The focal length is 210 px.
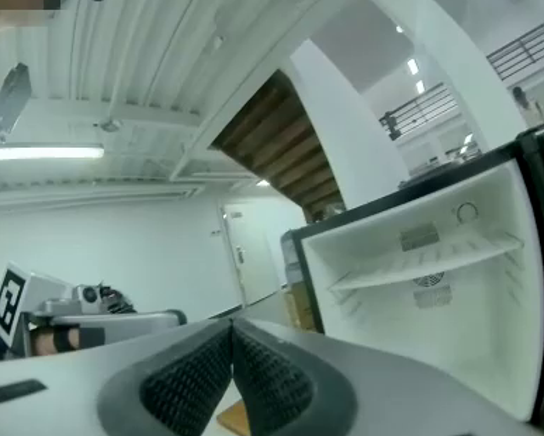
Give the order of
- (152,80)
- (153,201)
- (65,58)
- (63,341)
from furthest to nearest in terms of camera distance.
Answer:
(153,201) → (152,80) → (65,58) → (63,341)

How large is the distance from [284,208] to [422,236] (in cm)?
471.8

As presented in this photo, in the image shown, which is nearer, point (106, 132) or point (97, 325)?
point (97, 325)

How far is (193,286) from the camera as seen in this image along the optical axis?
327.7cm

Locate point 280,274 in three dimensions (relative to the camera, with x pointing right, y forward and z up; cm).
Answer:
(19.9, 456.4, -122.9)

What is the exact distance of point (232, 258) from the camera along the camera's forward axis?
390.1 cm

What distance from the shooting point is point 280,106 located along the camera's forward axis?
2271 mm

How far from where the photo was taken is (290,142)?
2.652 metres

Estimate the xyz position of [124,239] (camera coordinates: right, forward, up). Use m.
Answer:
(-2.218, 2.733, -0.343)

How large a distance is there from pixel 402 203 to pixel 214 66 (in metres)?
2.093

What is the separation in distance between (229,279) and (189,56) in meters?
3.420

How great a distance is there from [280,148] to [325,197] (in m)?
1.149

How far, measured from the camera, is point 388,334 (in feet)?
1.710

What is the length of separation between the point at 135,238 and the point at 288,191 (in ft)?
8.341

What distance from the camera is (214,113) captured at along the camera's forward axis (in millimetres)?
1998

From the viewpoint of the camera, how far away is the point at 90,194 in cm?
232.3

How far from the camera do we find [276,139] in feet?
8.738

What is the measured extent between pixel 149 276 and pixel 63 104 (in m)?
2.555

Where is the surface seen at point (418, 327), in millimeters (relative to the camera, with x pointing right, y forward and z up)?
(387, 482, -276)

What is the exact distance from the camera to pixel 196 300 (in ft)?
10.626

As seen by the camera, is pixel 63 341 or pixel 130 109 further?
pixel 130 109

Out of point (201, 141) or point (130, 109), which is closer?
point (130, 109)

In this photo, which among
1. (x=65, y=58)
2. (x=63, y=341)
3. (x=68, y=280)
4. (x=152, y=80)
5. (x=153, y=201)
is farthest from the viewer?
(x=153, y=201)
